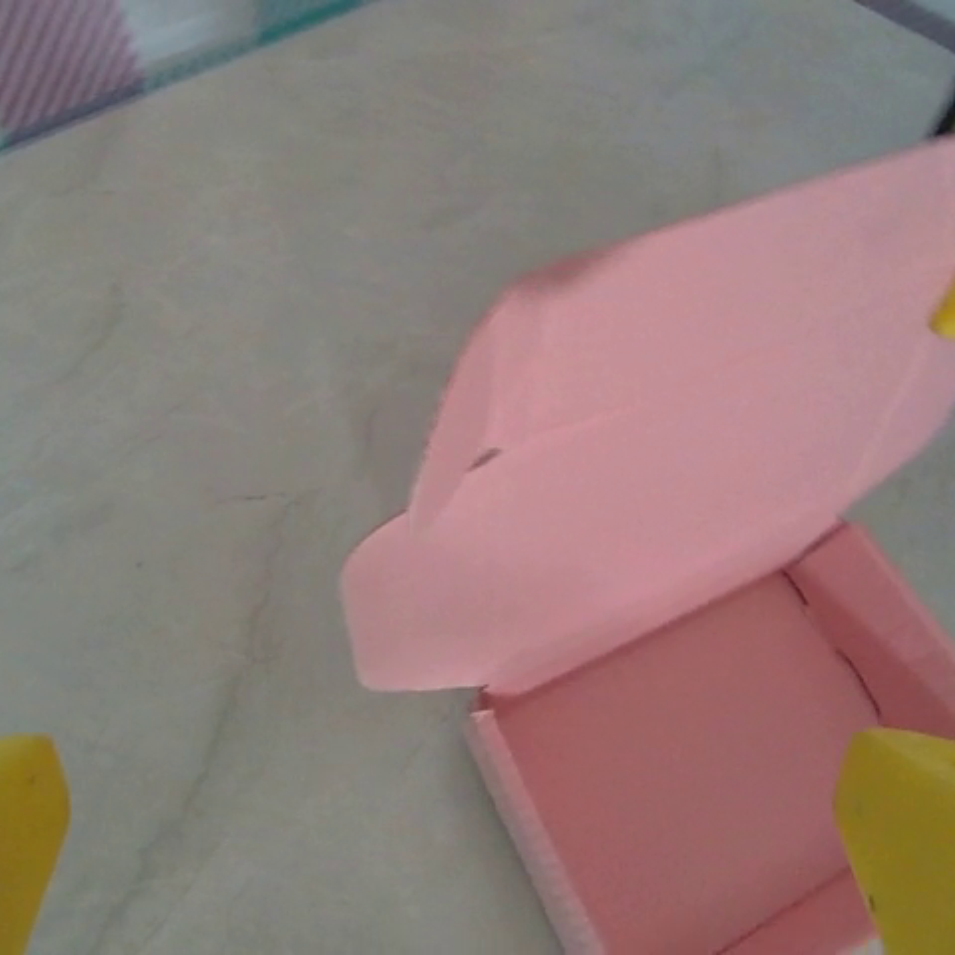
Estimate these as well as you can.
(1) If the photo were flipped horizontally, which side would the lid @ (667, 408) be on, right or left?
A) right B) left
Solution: B)
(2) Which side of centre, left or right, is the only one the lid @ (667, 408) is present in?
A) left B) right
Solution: B)
